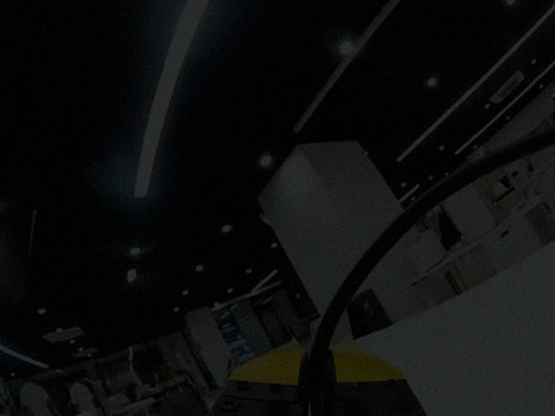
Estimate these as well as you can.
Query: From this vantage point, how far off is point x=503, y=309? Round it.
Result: 52 centimeters
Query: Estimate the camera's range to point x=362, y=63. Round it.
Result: 311 centimeters
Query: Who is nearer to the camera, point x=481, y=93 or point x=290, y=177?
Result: point x=290, y=177
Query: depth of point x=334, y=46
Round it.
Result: 273 centimeters
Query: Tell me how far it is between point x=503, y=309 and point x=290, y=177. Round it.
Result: 303 centimeters
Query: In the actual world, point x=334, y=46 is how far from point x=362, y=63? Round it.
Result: 55 centimeters
